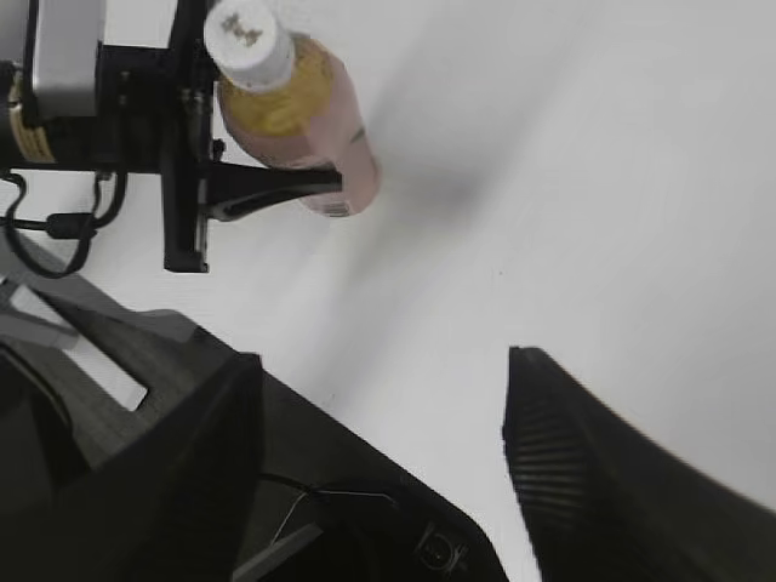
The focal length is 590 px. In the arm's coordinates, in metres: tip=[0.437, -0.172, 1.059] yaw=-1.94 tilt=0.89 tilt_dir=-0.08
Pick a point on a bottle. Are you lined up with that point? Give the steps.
Bottle: at (321, 126)
Going straight down, the gripper lands at: (532, 486)
Offset right in the picture ≈ -0.067 m
Offset up in the picture ≈ 0.160 m
Picture right, in the arm's axes = (cos(yaw), sin(yaw)) = (cos(-1.94), sin(-1.94)) = (-0.361, -0.933)
Picture up, in the arm's axes = (-sin(yaw), cos(yaw)) = (0.933, -0.361)
Move = offset right × picture right + offset up × picture up = -0.067 × (-0.361, -0.933) + 0.160 × (0.933, -0.361) = (0.173, 0.005) m
Target = tip + move = (0.437, -0.172) + (0.173, 0.005) = (0.610, -0.167) m
Distance to move = √(0.173² + 0.005²) = 0.173 m
Lined up (within 0.02 m)? 0.173 ≥ 0.02, so no
